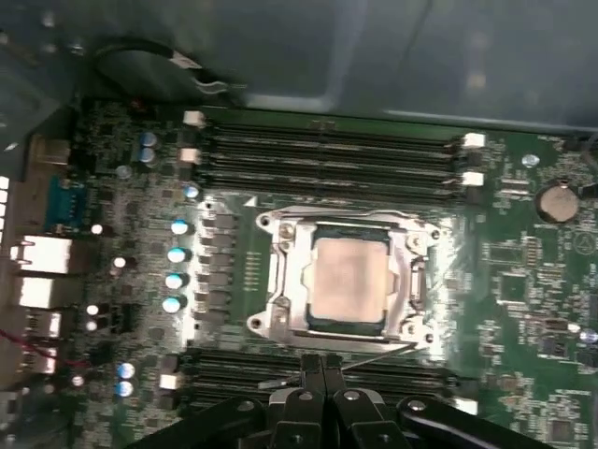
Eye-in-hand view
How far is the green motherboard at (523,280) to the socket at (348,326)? About 0.101m, straight-line.
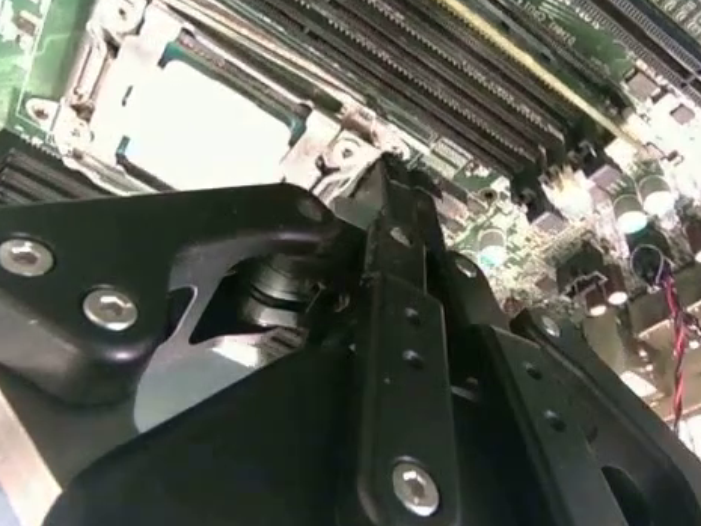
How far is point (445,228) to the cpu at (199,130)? About 0.081m, straight-line.
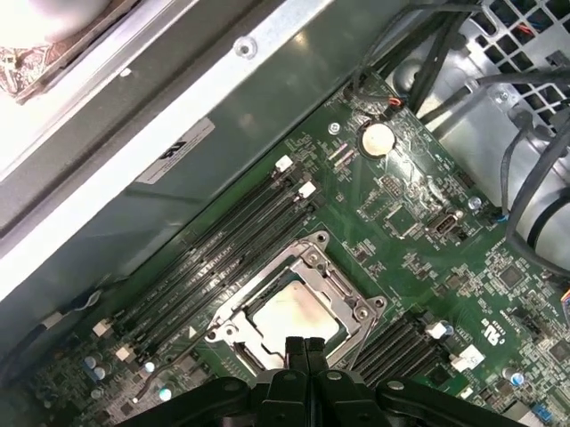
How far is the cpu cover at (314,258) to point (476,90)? About 0.158m, straight-line.
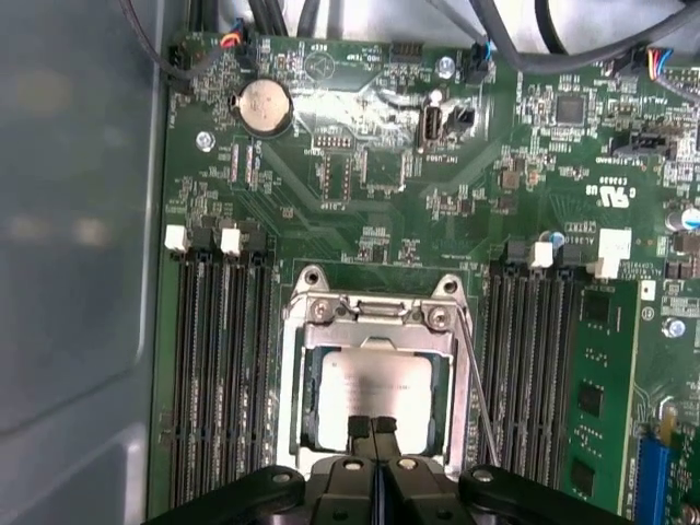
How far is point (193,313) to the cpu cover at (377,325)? About 0.074m, straight-line.
